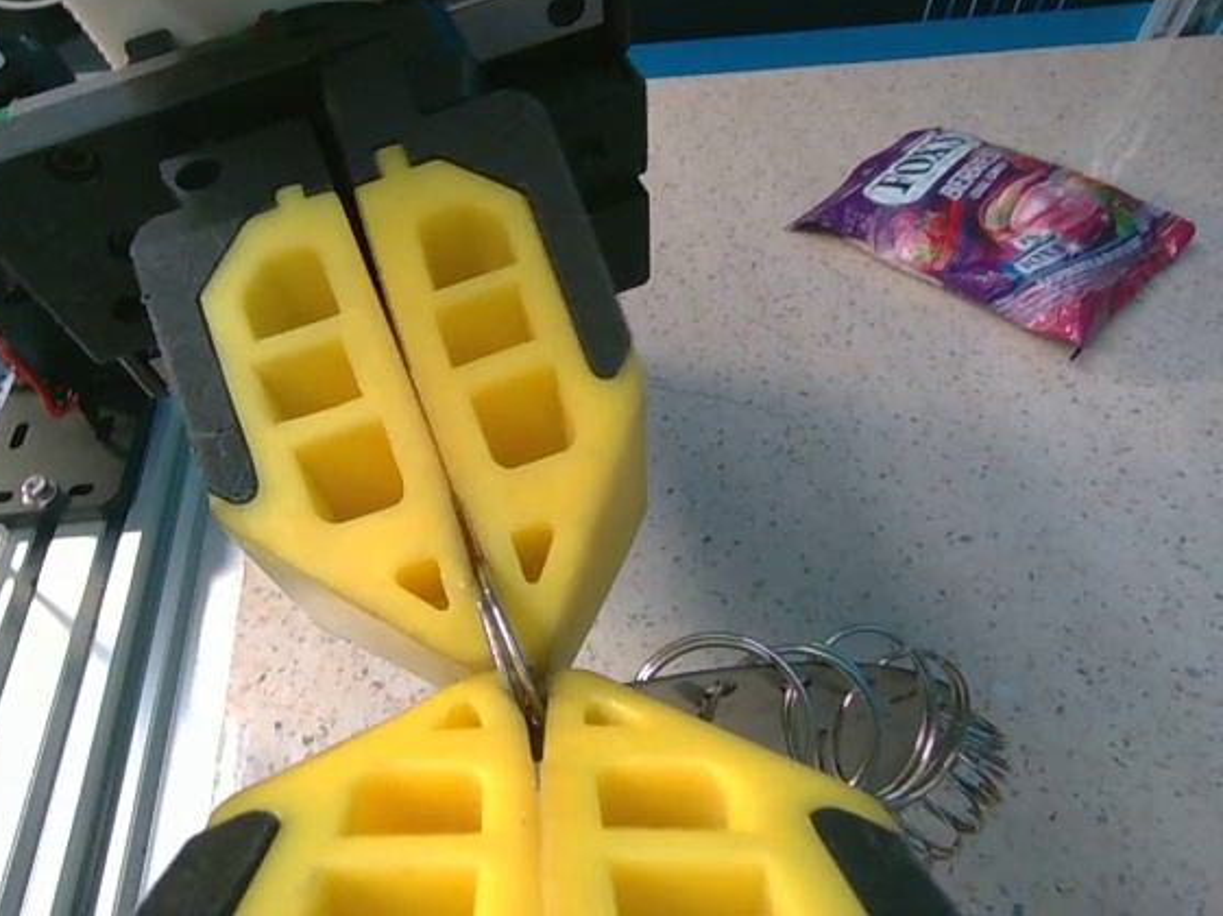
Query: Determine the length of the snack packet.
[1] 0.157 m
[2] 0.095 m
Result: [1] 0.157 m
Query: In this picture, how far from the camera is the snack packet?
[1] 0.771 m
[2] 0.427 m
Result: [2] 0.427 m
